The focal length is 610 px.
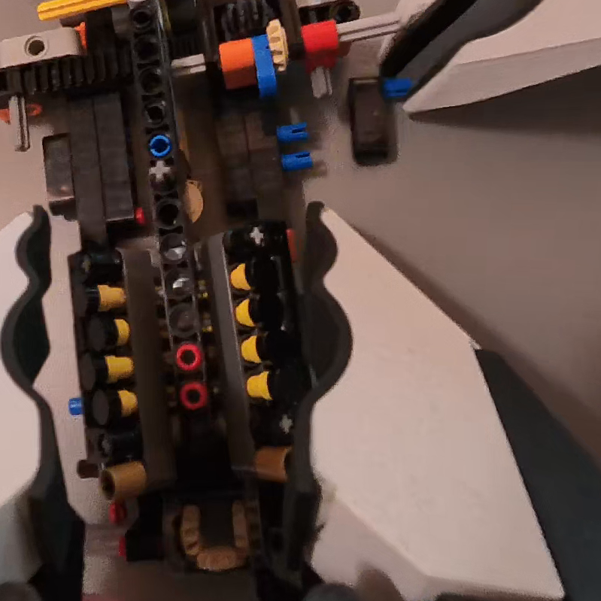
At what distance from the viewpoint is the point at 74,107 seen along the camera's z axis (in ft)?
0.49

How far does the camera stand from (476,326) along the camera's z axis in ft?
0.55

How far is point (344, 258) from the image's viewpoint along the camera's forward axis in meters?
0.12

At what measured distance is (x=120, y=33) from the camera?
0.486 feet

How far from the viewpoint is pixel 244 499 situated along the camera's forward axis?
13.6cm

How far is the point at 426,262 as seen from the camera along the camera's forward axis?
0.553 feet

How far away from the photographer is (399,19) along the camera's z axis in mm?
154
